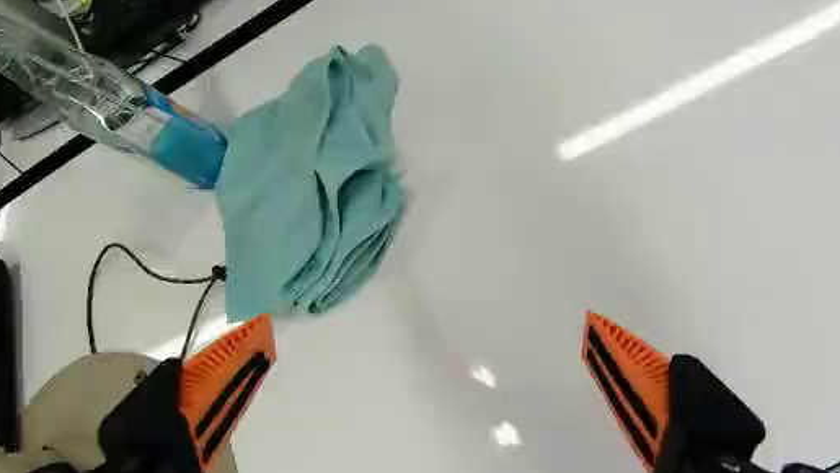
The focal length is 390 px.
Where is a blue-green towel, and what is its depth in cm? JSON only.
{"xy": [307, 190], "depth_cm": 34.6}
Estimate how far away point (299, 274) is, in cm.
34.4
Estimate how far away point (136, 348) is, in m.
0.40
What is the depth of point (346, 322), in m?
0.34
